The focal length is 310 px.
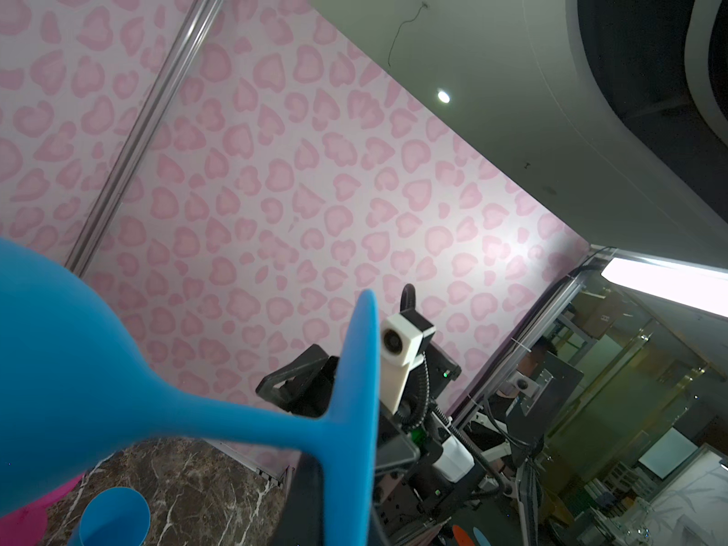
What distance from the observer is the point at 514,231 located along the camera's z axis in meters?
0.818

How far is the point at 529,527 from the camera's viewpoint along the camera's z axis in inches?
28.58

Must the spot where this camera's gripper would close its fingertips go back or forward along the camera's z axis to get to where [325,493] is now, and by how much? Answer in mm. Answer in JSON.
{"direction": "back", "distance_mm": 25}

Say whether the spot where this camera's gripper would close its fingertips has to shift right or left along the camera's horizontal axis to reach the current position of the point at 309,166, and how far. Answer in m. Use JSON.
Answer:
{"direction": "left", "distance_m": 0.121}

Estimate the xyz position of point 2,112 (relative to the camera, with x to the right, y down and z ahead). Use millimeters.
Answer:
(-497, -208, 357)

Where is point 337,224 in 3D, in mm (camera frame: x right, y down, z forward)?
(-71, -111, 754)

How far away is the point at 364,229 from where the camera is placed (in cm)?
76.8

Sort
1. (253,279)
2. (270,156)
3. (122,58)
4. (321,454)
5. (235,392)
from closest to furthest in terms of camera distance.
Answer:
(321,454) < (122,58) < (270,156) < (253,279) < (235,392)

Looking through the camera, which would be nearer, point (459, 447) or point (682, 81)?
point (459, 447)

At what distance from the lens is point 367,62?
0.687 m

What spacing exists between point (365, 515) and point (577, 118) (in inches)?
110.54

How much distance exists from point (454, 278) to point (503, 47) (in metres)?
1.927

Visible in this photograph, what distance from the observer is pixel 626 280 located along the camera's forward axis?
705 millimetres

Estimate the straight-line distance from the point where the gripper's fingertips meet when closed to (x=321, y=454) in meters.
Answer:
0.020

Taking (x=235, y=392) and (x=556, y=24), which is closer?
(x=235, y=392)

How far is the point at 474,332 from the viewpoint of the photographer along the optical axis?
859 mm

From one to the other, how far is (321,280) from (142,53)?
56.7 centimetres

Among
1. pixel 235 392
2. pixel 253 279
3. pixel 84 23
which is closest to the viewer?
pixel 84 23

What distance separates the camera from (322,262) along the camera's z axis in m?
0.768

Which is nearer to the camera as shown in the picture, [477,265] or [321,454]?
[321,454]

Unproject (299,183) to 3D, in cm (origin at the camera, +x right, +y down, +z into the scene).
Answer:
(-15.9, -20.1, 71.7)

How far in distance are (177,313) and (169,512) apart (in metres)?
0.399

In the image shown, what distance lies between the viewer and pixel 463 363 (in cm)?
87.2

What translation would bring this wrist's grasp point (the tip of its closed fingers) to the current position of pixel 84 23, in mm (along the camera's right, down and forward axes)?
(-401, -397, 308)

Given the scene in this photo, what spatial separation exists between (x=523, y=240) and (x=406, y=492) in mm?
605

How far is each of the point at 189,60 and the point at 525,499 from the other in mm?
1185

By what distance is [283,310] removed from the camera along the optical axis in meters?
0.779
